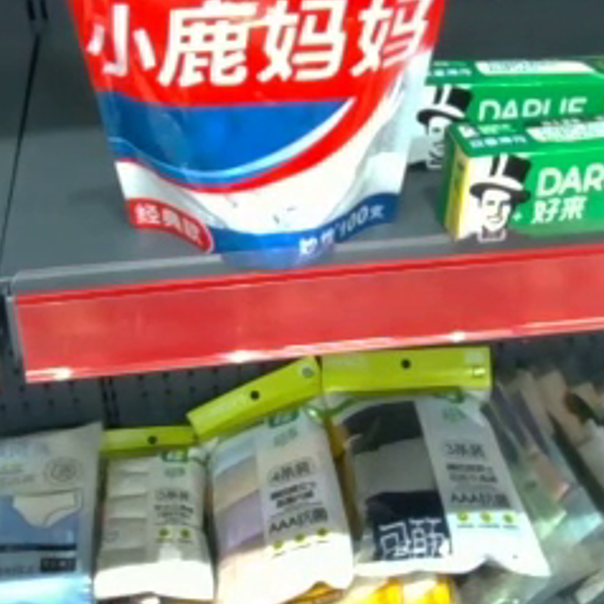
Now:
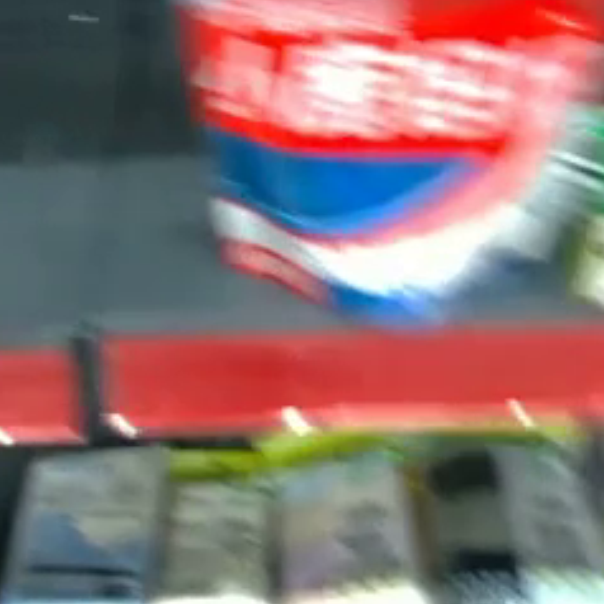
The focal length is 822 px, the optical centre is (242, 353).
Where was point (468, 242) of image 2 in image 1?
[338, 182]
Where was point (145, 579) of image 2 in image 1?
[86, 551]
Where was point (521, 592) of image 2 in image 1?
[445, 533]
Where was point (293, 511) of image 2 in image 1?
[223, 475]
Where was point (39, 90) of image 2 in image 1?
out of view
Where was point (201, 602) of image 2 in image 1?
[141, 568]
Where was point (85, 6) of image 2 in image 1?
out of view
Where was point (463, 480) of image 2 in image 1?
[384, 435]
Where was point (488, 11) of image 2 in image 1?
out of view
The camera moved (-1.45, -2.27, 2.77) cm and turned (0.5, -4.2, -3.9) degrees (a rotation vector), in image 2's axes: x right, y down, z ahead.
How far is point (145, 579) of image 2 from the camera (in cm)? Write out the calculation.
In image 1: (86, 551)
Lens distortion: small
Without the rotation = (86, 551) rotated by (-0.5, 4.2, 3.9) degrees = (134, 547)
Disparity in y = 547 - 579 = -32 px
Pixels from centre = 547 - 353 = 194 px
Depth = (focal length * move down - pixels from centre * move ahead) / disparity = (822 * (-2.27) - 194 * 2.77) / (-32) = (-1865.94 - 537.38) / (-32) = -2403.32 / (-32) = 75.1 cm
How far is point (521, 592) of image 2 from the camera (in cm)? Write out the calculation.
In image 1: (445, 533)
Lens distortion: small
Without the rotation = (445, 533) rotated by (-0.5, 4.2, 3.9) degrees = (497, 560)
Disparity in y = 560 - 592 = -32 px
Pixels from centre = 560 - 353 = 207 px
Depth = (focal length * move down - pixels from centre * move ahead) / disparity = (822 * (-2.27) - 207 * 2.77) / (-32) = (-1865.94 - 573.39) / (-32) = -2439.33 / (-32) = 76.2 cm
